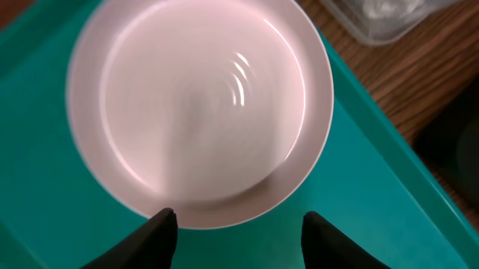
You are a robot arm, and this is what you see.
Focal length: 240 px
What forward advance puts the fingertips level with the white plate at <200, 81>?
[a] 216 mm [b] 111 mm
b
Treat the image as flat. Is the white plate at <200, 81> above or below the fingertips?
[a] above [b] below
a
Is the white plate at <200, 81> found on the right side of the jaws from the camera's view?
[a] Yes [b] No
b
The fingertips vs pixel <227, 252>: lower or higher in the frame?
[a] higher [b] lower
a
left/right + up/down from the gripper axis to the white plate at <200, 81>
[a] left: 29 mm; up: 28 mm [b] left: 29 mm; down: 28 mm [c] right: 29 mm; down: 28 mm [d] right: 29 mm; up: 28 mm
a
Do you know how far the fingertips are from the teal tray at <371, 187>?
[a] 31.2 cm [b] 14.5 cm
b
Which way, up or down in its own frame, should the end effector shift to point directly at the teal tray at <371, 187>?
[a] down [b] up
a
